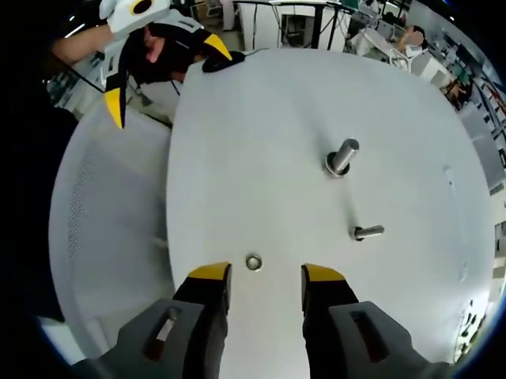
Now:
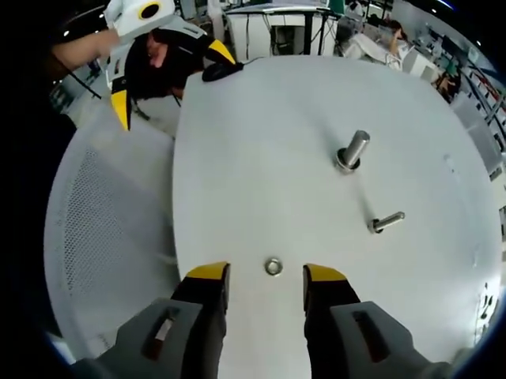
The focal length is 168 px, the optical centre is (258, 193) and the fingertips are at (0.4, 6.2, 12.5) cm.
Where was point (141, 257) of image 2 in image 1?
[137, 241]
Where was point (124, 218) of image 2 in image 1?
[122, 205]
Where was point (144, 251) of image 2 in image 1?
[140, 236]
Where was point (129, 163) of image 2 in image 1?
[127, 153]
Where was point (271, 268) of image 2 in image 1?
[251, 264]
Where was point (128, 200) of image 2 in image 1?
[126, 189]
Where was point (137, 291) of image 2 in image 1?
[132, 276]
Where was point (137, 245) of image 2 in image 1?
[134, 230]
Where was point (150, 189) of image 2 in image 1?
[147, 176]
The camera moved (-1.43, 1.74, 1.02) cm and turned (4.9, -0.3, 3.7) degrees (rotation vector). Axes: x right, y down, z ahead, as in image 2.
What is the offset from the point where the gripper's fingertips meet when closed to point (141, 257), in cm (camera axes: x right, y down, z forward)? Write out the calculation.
In image 1: (137, 241)
Lens distortion: too large to triangulate
Depth ≈ 17.3 cm
Right of the camera ≈ -15.7 cm
Down from the camera ≈ 8.6 cm
From the fingertips = (right, down, depth) - fingertips = (-15.7, 8.6, 17.3) - (0.4, 6.2, 12.5) = (-16.1, 2.4, 4.8) cm
If I closed now, would that point be between the fingertips? no
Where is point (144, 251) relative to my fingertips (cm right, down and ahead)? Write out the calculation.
In image 1: (140, 236)
Lens distortion: too large to triangulate
Depth ≈ 17.7 cm
Right of the camera ≈ -15.4 cm
Down from the camera ≈ 7.9 cm
From the fingertips = (right, down, depth) - fingertips = (-15.4, 7.9, 17.7) - (0.4, 6.2, 12.5) = (-15.8, 1.7, 5.2) cm
If I closed now, would that point be between the fingertips? no
